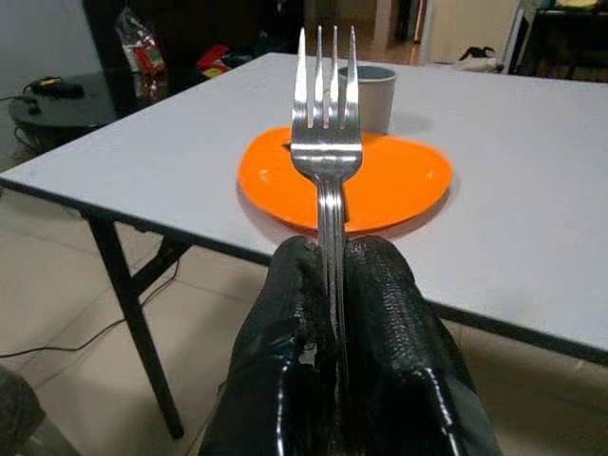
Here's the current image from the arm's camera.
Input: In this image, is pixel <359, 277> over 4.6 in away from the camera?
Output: no
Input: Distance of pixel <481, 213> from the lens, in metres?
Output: Maybe 0.35 m.
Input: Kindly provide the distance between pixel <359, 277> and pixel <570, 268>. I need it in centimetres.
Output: Around 28 cm, point to point.
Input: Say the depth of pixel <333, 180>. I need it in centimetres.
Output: Depth: 12 cm.
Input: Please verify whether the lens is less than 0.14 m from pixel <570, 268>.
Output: no
